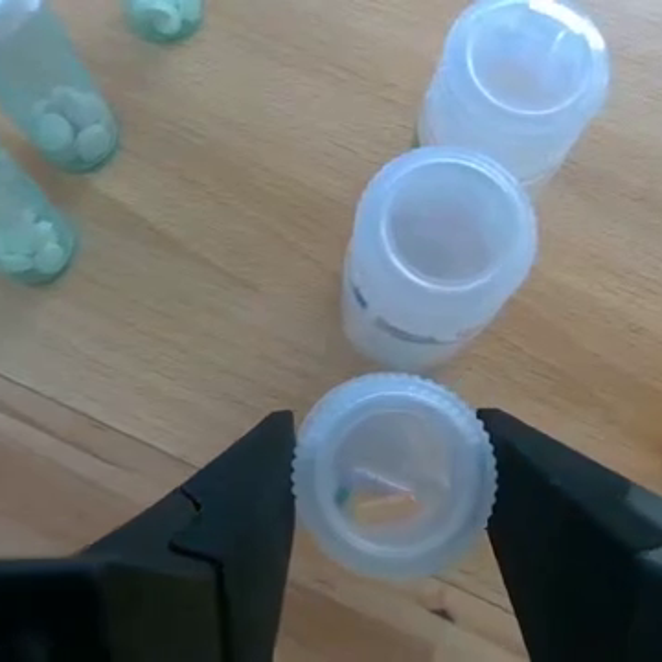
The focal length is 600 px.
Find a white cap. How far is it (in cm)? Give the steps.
Location: (392, 438)
Opposite edges: (394, 374), (394, 578)
Apparent size = 578 - 374 = 204 px
Real size ≈ 3.2 cm
Distance from the camera = focal length × real size / apparent size = 600 × 3.2 / 204 = 9.4 cm
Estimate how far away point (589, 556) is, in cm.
6.7
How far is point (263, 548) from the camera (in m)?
0.08
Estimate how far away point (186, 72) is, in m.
0.17
